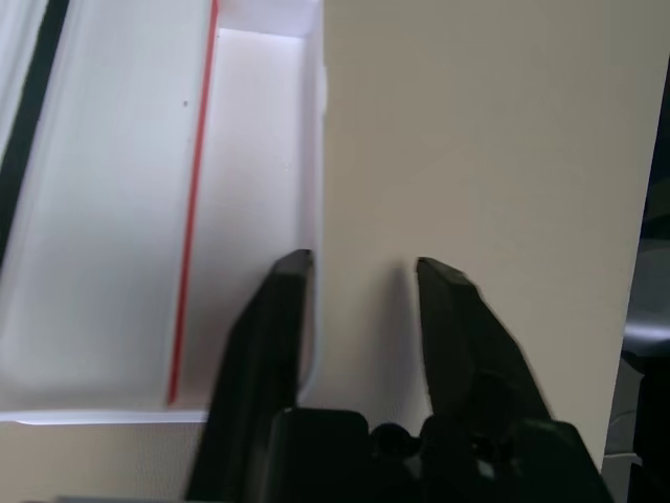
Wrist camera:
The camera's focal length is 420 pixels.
i need the depth for the spot at pixel [534, 355]
1: 12.9 cm
2: 6.2 cm
1
Let me know the depth of the spot at pixel [315, 190].
1: 7.2 cm
2: 13.0 cm
2
What's the z-distance of the spot at pixel [156, 367] from the camera?
1: 16.5 cm
2: 10.7 cm
2
Please tell me the depth of the spot at pixel [606, 151] as seen from the camera.
1: 27.6 cm
2: 5.7 cm
3: 16.3 cm
4: 9.7 cm
3
how far away is the spot at pixel [598, 352] from the camera in this shot
1: 25.8 cm
2: 13.3 cm
2
delta depth the spot at pixel [437, 122] vs the spot at pixel [287, 232]?
1: 2.6 cm
2: 1.3 cm
3: 5.1 cm
1
Let me check the distance from the spot at pixel [315, 190] to the spot at pixel [437, 122].
1: 2.9 cm
2: 5.7 cm
3: 0.7 cm
4: 1.4 cm
2
